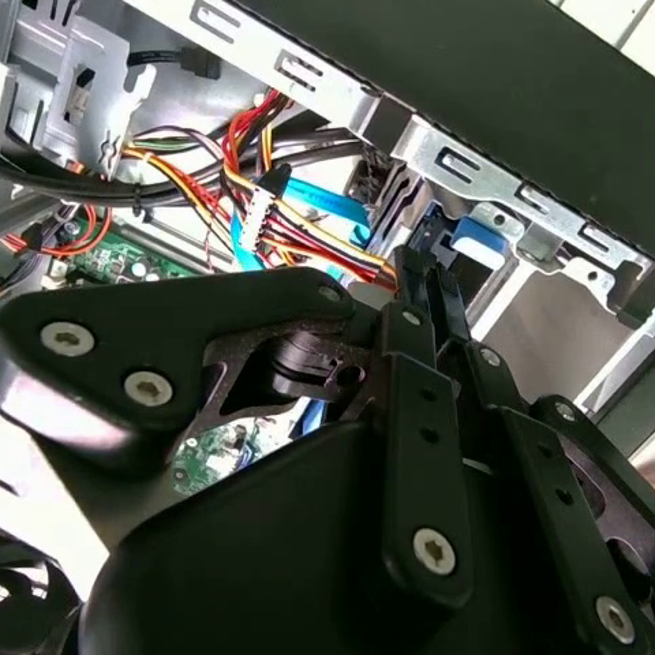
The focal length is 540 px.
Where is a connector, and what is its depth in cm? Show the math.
Pixel: (197, 60)
Endpoints: (181, 53), (222, 72)
Size in pixels = √((222 - 181)² + (72 - 53)²) = 45 px
True size ≈ 2.2 cm
Distance = focal length × true size / size in pixels = 540 × 2.2 / 45 = 26.4 cm
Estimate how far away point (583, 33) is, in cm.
12.6
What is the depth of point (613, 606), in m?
0.068
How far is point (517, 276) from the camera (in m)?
0.175
